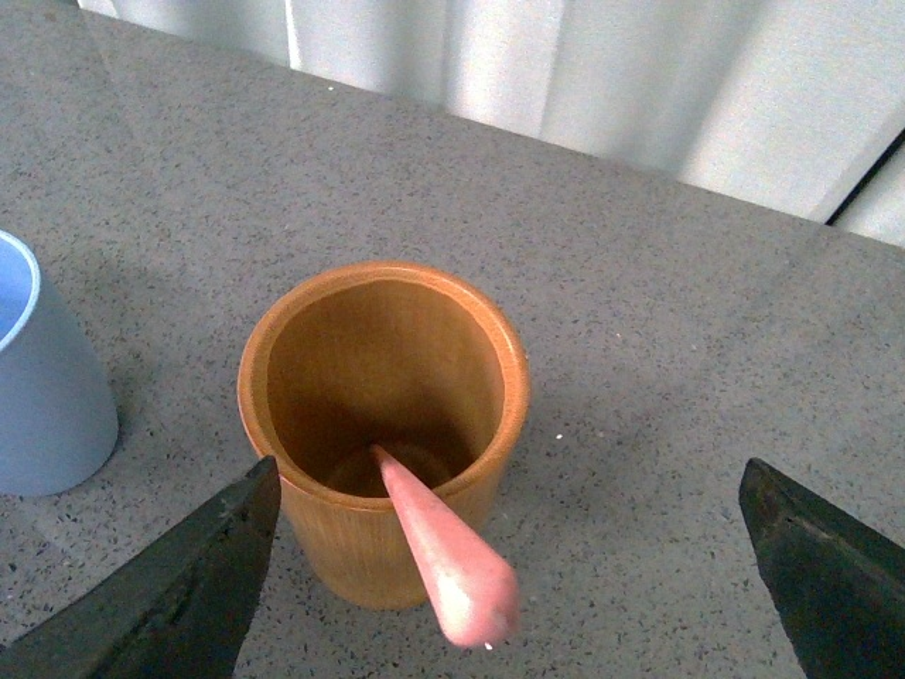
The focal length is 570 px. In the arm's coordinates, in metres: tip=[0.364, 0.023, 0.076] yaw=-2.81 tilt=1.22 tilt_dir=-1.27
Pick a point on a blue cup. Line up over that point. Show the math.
Blue cup: at (58, 409)
Going straight down, the gripper lands at: (436, 660)
Error right in the image ≈ -0.146 m
Error up in the image ≈ 0.066 m
Image right, in the arm's axes = (cos(yaw), sin(yaw)) = (cos(-2.81), sin(-2.81)) = (-0.946, -0.326)
Image up, in the arm's axes = (-sin(yaw), cos(yaw)) = (0.326, -0.946)
Move = error right × image right + error up × image up = -0.146 × (-0.946, -0.326) + 0.066 × (0.326, -0.946) = (0.160, -0.015) m
Goal = tip + move = (0.364, 0.023) + (0.160, -0.015) = (0.524, 0.008) m
Length of the move = √(0.160² + (-0.015)²) = 0.161 m
Lined up already (within 0.02 m)? 0.161 ≥ 0.02, so no
